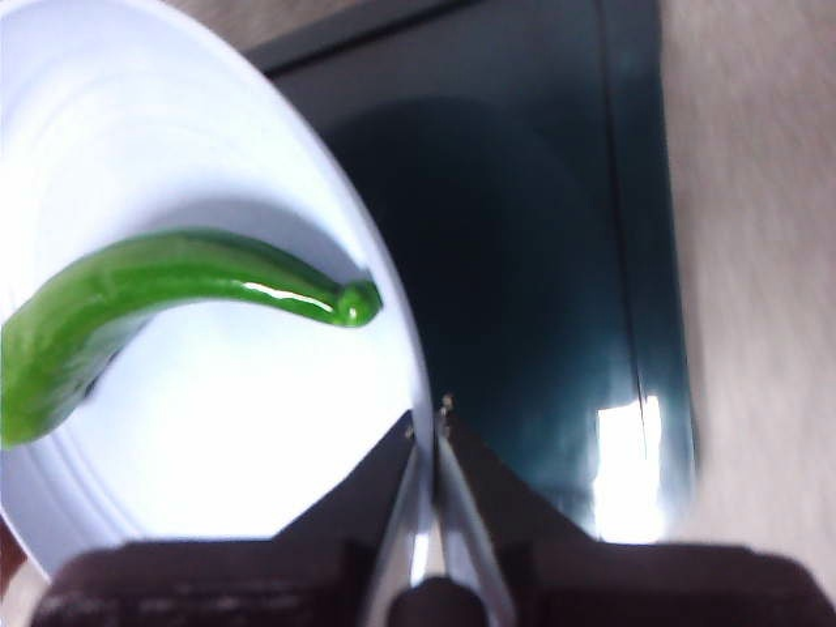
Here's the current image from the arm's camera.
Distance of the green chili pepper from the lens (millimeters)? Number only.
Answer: 172
